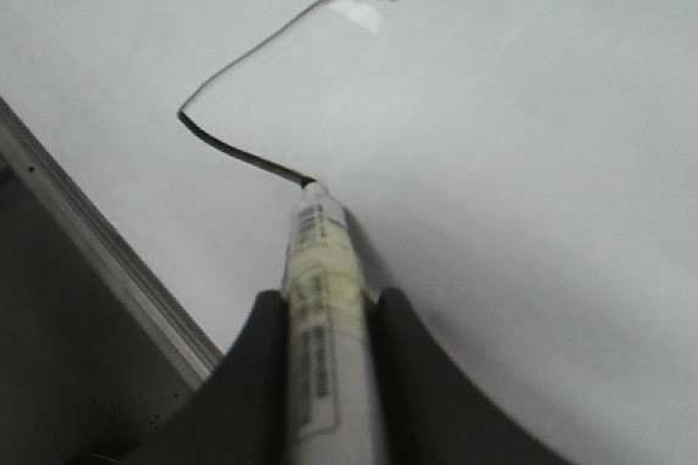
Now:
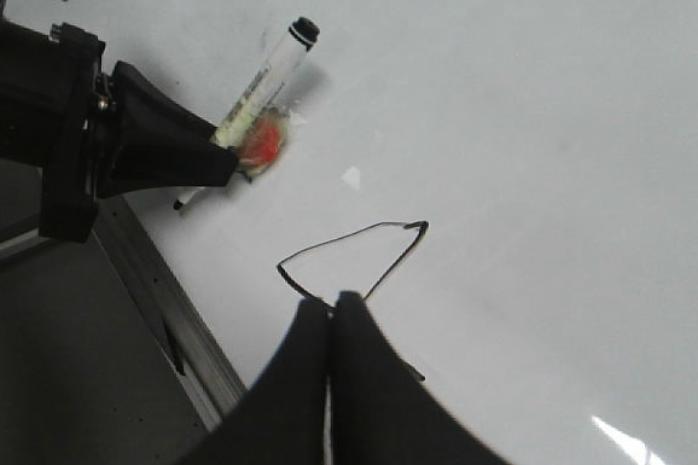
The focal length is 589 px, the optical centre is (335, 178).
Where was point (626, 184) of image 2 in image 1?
out of view
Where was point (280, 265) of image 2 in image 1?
[182, 111]
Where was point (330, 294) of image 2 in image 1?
[261, 138]
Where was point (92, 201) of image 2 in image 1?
moved
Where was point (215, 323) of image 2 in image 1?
[118, 212]
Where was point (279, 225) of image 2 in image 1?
[167, 47]
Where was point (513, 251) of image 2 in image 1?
out of view
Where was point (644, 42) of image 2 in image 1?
out of view
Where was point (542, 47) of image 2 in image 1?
out of view
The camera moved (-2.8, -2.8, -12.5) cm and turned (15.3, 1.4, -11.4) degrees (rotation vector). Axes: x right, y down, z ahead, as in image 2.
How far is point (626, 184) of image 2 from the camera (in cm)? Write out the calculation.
Match in image 1: out of view, so can't triangulate
Depth by eye ≈ 25.5 cm
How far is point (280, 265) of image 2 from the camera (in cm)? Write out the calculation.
Match in image 1: (182, 111)
Lens distortion: small
With the camera's turn undone = (182, 111) rotated by (-15.3, -1.4, 11.4) degrees = (167, 238)
Shift in x = 167 - 280 = -113 px
Pixels from centre = 167 - 335 = -168 px
Depth = (focal length × move right - pixels from centre × move ahead) / shift = (589 × (-2.8) - (-168) × (-12.5)) / (-113) = (-1649.2 - 2100) / (-113) = -3749.2 / (-113) = 33.2 cm
